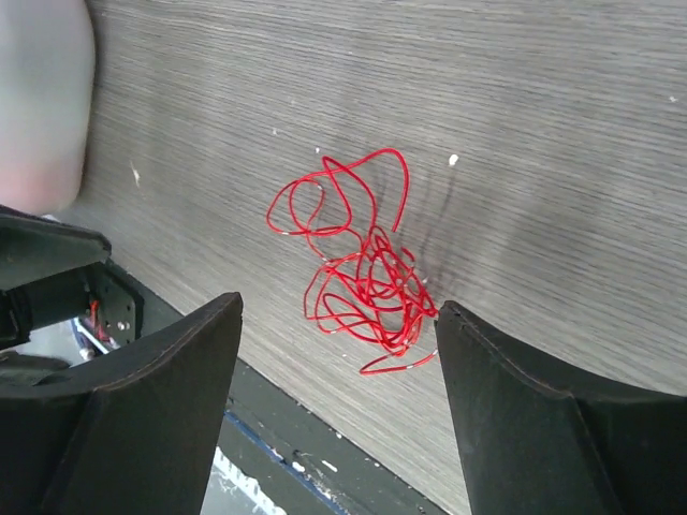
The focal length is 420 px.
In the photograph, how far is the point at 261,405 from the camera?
32.1cm

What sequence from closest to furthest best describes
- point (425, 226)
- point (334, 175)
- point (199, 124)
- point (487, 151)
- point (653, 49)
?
point (653, 49) < point (487, 151) < point (425, 226) < point (334, 175) < point (199, 124)

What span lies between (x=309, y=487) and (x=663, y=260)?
0.268 metres

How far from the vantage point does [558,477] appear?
6.7 centimetres

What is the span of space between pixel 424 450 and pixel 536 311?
10.9cm

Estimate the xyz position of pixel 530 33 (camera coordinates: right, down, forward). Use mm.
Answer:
(74, -89, 165)

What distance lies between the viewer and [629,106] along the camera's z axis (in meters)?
0.152

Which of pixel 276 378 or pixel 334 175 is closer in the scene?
pixel 334 175

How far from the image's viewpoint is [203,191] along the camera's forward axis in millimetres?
305

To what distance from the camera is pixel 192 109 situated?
292 millimetres

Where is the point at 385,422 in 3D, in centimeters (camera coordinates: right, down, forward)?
(2.5, 10.0, 25.3)

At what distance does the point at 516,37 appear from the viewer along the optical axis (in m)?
0.168

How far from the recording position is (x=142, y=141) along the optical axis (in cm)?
33.6

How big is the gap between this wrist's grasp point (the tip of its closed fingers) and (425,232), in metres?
0.081

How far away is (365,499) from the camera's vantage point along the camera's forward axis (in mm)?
278

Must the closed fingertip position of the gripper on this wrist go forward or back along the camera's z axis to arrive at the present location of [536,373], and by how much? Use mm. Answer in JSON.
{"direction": "back", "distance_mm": 68}

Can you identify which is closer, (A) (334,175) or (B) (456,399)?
(B) (456,399)

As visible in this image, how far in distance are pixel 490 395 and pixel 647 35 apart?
0.140m

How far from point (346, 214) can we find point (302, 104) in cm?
6.7

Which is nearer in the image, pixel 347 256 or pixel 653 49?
pixel 653 49

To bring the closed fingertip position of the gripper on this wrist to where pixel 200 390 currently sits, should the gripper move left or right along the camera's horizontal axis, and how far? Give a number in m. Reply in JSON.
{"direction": "left", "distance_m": 0.035}

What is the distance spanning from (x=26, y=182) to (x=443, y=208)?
0.352 metres

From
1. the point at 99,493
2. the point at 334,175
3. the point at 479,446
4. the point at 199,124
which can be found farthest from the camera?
the point at 199,124

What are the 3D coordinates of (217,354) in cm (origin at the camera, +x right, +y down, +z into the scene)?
(-3.8, 2.9, 12.4)

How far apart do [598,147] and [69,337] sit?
22.82 inches

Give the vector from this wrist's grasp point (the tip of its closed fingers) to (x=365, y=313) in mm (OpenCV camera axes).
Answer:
(15, 15, 94)

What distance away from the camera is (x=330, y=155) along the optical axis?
9.20 inches
